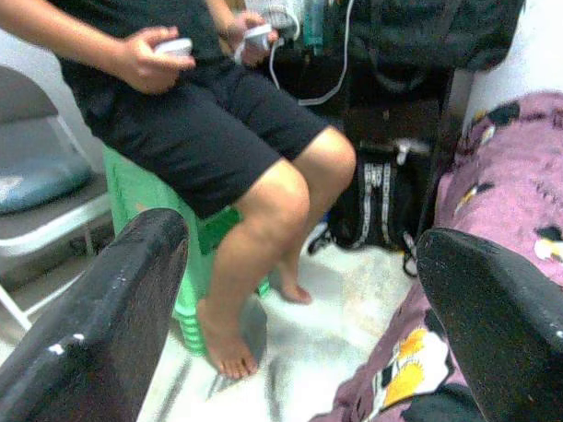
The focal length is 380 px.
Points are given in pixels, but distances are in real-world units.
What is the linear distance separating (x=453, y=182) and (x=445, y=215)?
0.447ft

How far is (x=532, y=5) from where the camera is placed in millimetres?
1110

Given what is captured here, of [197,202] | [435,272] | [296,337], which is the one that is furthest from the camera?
[296,337]

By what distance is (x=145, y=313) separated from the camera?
0.230 ft

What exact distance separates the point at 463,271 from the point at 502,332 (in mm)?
16

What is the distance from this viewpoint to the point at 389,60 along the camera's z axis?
3.240 feet

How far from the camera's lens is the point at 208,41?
0.773 metres

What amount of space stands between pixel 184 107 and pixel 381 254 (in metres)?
0.896

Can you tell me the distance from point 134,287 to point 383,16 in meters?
1.073

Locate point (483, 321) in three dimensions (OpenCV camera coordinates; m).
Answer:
(0.041, 0.023, 0.076)

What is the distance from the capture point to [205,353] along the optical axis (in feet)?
3.207

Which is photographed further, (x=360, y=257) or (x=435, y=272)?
(x=360, y=257)

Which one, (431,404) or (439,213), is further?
(439,213)

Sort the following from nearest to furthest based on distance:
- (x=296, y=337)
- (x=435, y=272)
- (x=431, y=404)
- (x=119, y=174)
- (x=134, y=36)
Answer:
(x=435, y=272)
(x=431, y=404)
(x=134, y=36)
(x=119, y=174)
(x=296, y=337)

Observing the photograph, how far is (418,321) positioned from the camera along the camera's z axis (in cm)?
57.3

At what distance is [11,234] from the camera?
0.808 metres

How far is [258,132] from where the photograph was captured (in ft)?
2.611

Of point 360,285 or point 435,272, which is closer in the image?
point 435,272

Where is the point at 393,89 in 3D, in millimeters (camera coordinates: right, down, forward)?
(310, -334, 1020)

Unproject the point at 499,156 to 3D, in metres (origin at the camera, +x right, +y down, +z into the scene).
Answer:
(0.594, -0.149, 1.004)

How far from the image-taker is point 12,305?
0.884 m

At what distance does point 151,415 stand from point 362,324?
22.77 inches

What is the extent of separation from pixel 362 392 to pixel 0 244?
790 millimetres
